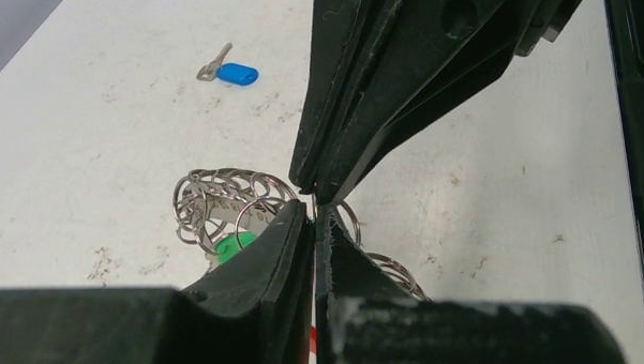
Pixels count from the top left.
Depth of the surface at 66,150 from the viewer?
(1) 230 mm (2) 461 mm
2

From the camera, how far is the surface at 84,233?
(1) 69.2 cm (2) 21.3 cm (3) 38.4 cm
3

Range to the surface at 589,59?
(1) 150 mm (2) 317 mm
2

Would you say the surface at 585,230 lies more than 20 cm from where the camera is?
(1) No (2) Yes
2

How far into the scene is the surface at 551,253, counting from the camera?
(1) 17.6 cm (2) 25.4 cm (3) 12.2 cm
2

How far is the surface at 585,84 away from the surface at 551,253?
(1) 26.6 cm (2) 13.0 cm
2

